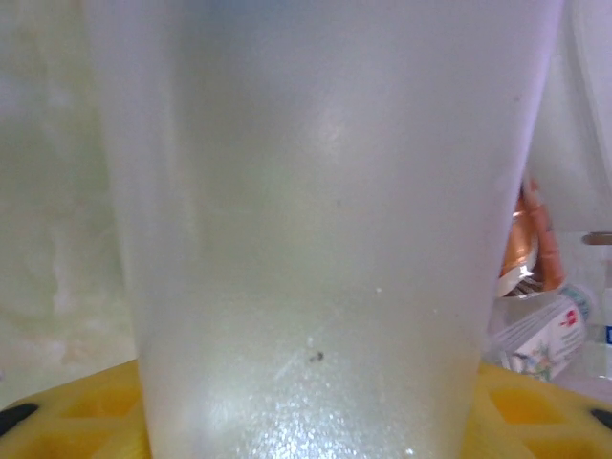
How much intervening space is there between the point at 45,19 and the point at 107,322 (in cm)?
12.5

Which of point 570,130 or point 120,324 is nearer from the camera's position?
point 120,324

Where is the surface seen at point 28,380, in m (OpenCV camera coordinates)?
(-0.105, 0.057, 0.141)

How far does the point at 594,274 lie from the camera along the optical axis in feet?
1.637

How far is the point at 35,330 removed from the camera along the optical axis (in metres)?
0.143

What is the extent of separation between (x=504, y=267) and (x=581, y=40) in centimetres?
16.6

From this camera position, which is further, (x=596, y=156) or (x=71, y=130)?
(x=596, y=156)

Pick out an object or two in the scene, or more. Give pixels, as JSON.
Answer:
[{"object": "translucent whitish plastic bottle", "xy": [316, 210]}]

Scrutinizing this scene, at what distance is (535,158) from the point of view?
31.8 cm

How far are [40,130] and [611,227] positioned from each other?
0.404 m

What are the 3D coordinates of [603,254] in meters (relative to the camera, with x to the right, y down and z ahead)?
(0.418, 0.036, 0.521)

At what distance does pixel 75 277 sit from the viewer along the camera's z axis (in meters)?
0.151

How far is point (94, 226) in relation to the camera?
15.6 cm

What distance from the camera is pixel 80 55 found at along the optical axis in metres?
0.155

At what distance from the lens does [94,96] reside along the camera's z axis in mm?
158

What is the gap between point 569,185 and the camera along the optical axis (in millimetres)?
313

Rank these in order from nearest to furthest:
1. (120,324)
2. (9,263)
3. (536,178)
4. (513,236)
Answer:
(9,263), (120,324), (513,236), (536,178)

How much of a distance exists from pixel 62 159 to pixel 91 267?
4.5 centimetres
